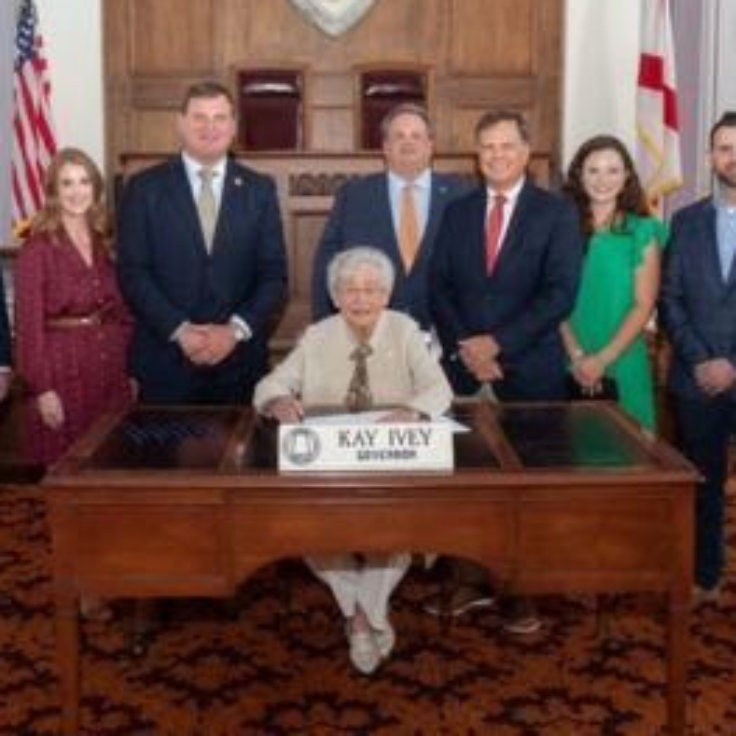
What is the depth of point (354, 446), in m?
2.436
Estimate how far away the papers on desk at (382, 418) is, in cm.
256.6
